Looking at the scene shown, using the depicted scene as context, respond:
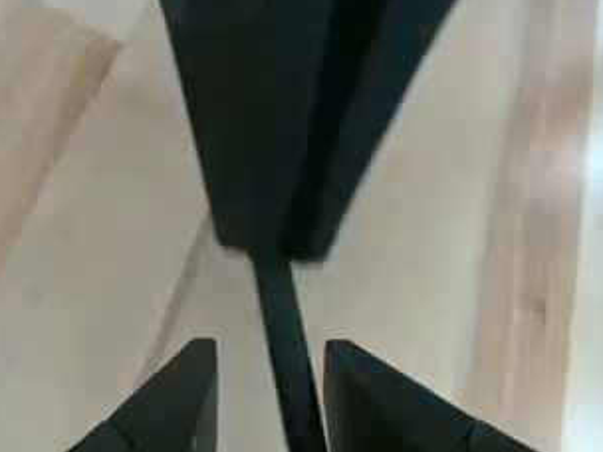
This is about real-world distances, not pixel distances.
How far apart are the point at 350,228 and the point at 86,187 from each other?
8.5 cm

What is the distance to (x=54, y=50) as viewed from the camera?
18.7cm

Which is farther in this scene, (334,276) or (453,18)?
(453,18)

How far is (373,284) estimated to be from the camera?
20.8 cm

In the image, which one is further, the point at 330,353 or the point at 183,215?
the point at 183,215

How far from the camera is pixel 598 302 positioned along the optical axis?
25.0 centimetres

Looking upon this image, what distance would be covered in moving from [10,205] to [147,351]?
54 mm

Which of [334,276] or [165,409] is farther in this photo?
[334,276]

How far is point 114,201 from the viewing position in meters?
0.177

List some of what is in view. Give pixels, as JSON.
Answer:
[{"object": "thin black makeup brush", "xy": [298, 395]}]

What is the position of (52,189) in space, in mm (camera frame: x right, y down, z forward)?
(-69, -10, 171)

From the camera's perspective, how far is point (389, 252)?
0.707ft

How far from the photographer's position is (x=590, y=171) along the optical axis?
0.278 meters

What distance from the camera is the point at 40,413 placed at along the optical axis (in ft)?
0.485

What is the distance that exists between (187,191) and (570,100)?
182 mm

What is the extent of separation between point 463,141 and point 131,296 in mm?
142

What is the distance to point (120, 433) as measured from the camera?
2.68 inches

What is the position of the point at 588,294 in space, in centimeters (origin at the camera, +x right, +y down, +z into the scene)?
(10.4, 2.6, 24.9)
